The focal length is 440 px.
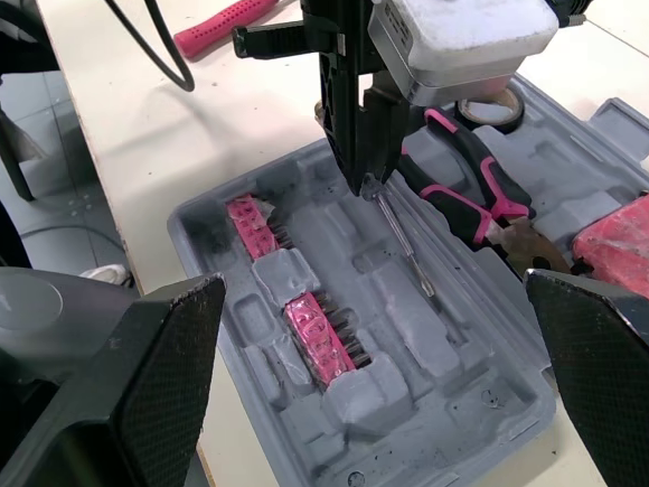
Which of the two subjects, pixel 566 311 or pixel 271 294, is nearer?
pixel 566 311

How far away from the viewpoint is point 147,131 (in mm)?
338

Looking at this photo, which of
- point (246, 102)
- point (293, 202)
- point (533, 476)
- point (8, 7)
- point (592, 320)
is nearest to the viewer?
point (592, 320)

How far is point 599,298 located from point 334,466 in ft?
0.478

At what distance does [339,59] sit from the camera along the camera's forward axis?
182mm

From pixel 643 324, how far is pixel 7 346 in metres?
0.378

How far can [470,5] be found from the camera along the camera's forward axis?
12.3 centimetres

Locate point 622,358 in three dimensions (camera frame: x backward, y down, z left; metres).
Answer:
(-0.066, 0.018, -0.047)

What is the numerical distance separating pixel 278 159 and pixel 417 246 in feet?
0.342

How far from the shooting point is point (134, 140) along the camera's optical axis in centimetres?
33.4

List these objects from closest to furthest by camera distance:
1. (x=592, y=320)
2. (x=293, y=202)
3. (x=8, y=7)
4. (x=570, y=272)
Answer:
1. (x=592, y=320)
2. (x=570, y=272)
3. (x=293, y=202)
4. (x=8, y=7)

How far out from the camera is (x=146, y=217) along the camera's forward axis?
288 mm

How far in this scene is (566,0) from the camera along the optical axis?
0.144m

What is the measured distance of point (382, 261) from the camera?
239 millimetres

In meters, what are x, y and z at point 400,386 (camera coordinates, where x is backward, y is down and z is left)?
(-0.197, 0.066, -0.035)

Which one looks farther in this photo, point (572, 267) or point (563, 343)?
point (572, 267)

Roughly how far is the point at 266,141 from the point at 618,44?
0.284m

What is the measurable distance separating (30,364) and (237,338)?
20.8 cm

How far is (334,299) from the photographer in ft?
0.749

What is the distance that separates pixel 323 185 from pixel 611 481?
0.223 m

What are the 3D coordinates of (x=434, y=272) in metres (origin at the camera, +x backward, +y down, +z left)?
(-0.228, 0.015, -0.058)

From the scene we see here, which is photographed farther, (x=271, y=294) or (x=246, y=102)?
(x=246, y=102)

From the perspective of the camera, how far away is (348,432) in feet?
0.614
